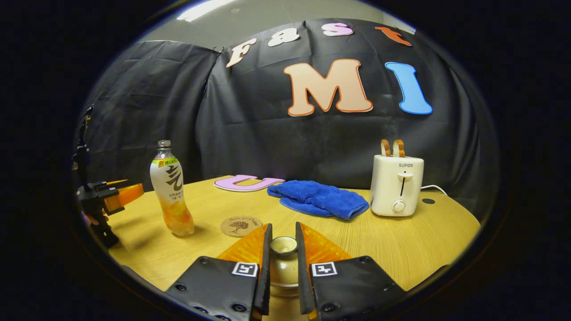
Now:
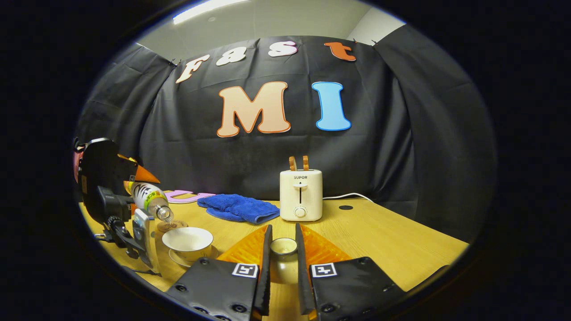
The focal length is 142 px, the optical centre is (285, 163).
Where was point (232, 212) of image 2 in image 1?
[317, 205]
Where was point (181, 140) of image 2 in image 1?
[244, 122]
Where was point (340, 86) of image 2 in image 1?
[412, 68]
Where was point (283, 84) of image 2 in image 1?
[356, 62]
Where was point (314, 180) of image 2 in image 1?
[417, 169]
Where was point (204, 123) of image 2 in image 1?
[270, 102]
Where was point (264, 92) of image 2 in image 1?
[336, 69]
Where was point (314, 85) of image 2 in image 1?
[387, 65]
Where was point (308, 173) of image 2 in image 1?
[411, 161]
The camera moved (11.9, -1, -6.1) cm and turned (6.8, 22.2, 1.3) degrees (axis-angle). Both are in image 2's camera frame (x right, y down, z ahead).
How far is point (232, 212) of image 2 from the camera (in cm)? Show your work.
Same point in image 1: (317, 205)
Lens distortion: too large to triangulate
Estimated depth: about 42.2 cm
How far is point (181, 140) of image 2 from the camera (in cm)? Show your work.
Same point in image 1: (244, 122)
Lens distortion: too large to triangulate
Estimated depth: about 68.9 cm
